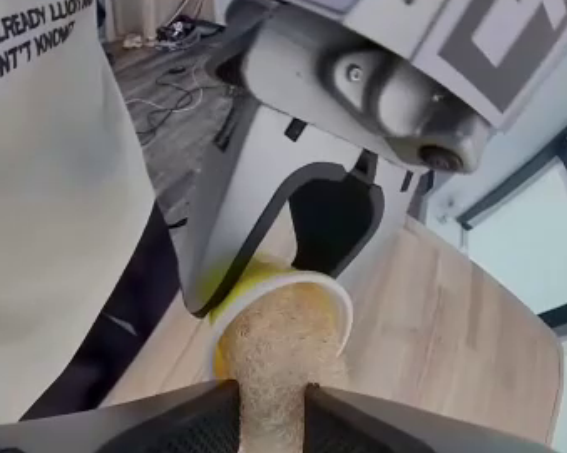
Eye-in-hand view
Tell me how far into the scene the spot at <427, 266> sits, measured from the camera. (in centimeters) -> I'd say 35.1 centimeters.
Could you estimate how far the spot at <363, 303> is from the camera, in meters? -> Estimated at 0.292 meters.
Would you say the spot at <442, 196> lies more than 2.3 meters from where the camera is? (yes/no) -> No.
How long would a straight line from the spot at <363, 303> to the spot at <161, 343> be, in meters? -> Around 0.232 meters.
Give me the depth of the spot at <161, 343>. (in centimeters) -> Around 21.3 centimeters.
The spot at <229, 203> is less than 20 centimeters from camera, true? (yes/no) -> Yes.
